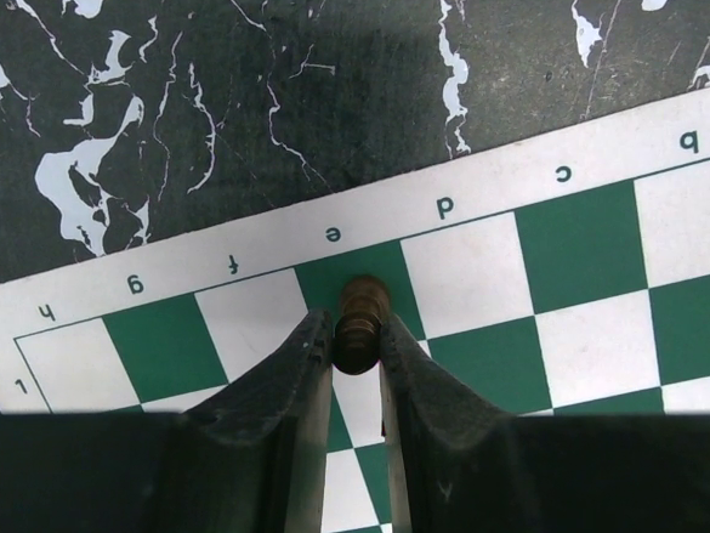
> What is the distance between the camera and pixel column 246, row 196? Reply in plain English.
The camera is 172 mm from pixel column 246, row 196.
> I need the actual distance from pixel column 478, row 375 to pixel column 91, row 251, not the on-screen one. Reply in plain English.
About 142 mm apart.
> How much extra depth does pixel column 91, row 251 have over pixel column 617, row 77? Reply in plain English.
Close to 33 mm.
> Farther one, pixel column 397, row 81 or pixel column 709, row 512? Reply in plain English.
Pixel column 397, row 81 is more distant.
> I'd like the distance from the camera to pixel column 176, row 350. Reply in plain English.
That's 191 mm.
> Find the depth of pixel column 478, row 375. Reply in plain English.
It's 183 mm away.
